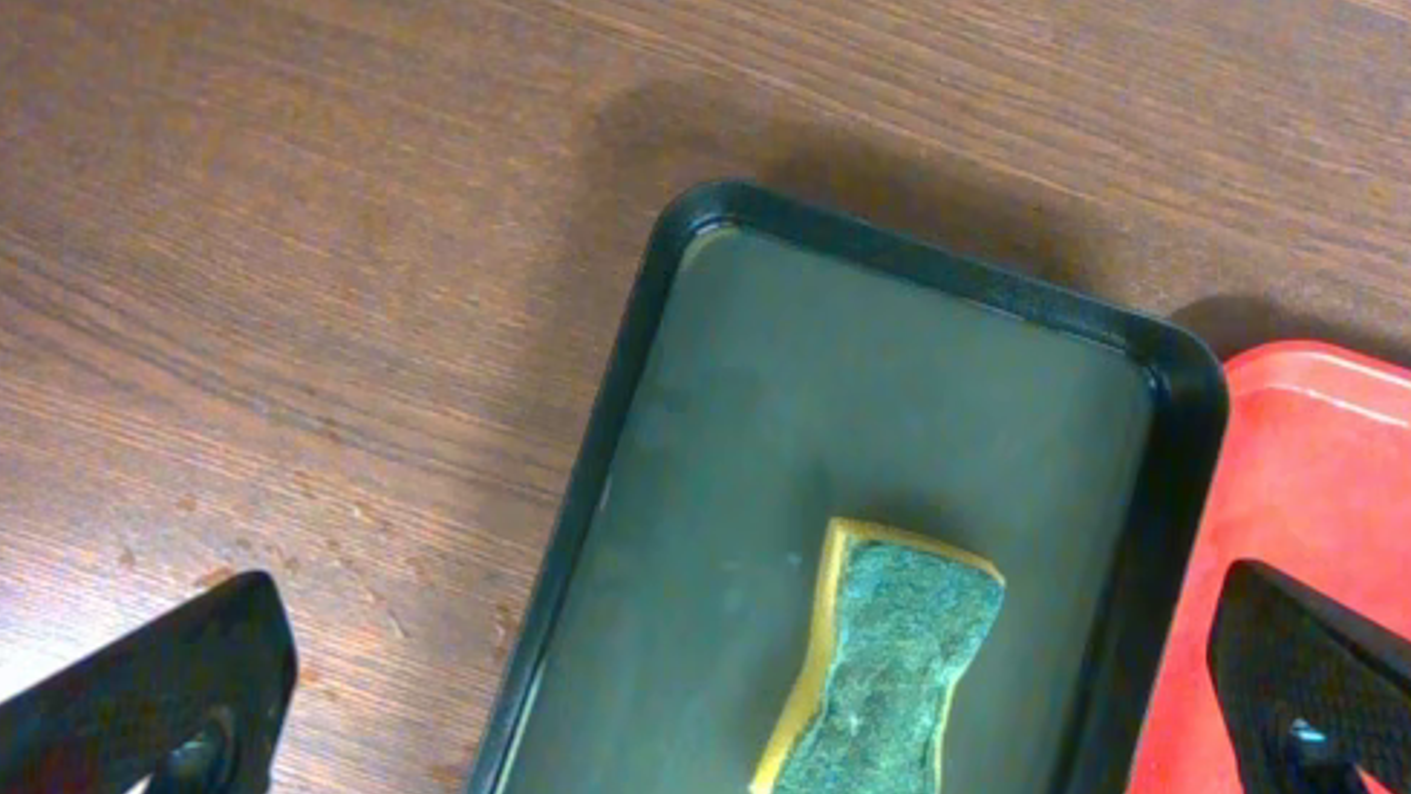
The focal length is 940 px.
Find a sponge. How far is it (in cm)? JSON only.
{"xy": [907, 593], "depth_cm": 29.3}
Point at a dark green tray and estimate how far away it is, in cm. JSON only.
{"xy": [855, 376], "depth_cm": 32.5}
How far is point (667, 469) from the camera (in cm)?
31.8
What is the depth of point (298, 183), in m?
0.330
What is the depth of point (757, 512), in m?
0.318
